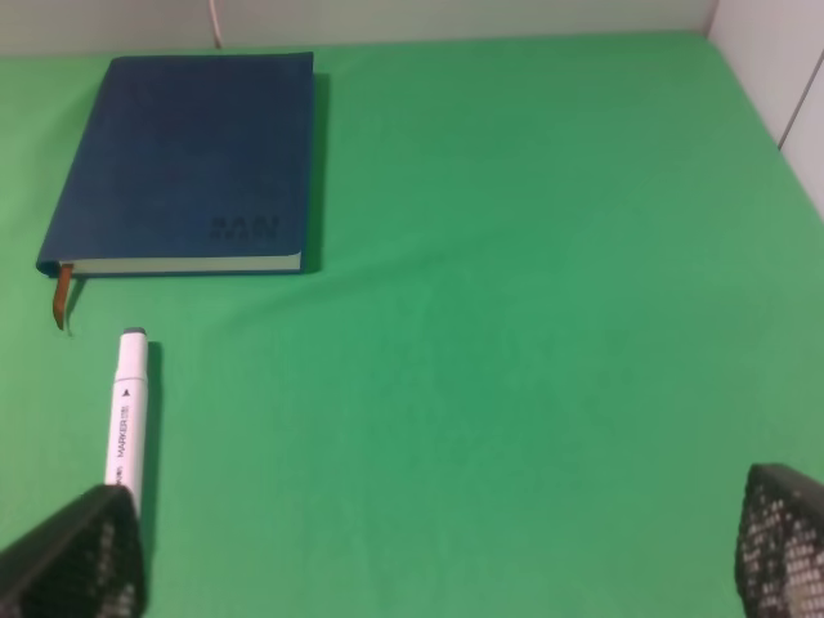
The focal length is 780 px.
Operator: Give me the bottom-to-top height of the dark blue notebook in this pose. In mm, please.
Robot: Around 18 mm
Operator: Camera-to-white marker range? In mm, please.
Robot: Around 385 mm
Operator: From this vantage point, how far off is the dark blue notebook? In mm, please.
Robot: Around 525 mm
